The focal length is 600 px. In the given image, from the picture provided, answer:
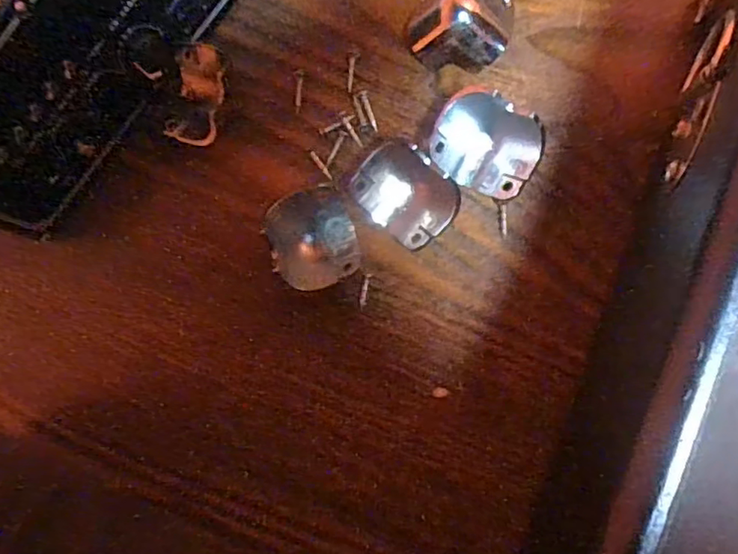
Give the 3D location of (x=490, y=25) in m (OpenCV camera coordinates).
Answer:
(0.042, -0.087, 0.207)

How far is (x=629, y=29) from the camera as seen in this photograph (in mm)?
207

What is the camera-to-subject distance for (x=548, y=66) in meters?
0.213

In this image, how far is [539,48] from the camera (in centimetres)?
21.4

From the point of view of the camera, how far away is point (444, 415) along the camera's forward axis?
0.713 feet

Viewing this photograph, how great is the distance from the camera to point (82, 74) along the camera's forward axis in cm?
21.0

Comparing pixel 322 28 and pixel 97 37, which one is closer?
pixel 97 37

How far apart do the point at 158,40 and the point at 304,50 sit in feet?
0.174

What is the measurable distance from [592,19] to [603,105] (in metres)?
0.031

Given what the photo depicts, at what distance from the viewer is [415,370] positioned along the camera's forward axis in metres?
0.219

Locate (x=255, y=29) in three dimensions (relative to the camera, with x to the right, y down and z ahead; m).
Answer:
(-0.044, -0.095, 0.232)

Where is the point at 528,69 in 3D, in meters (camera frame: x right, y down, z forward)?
(0.057, -0.074, 0.214)

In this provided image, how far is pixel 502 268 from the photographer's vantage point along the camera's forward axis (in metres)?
0.215

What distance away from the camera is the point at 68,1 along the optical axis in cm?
19.6

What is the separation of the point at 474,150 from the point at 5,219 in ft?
0.565

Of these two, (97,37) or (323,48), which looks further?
(323,48)

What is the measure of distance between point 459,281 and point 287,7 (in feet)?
0.408

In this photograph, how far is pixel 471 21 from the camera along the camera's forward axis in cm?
20.5

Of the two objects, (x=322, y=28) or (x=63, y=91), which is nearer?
(x=63, y=91)
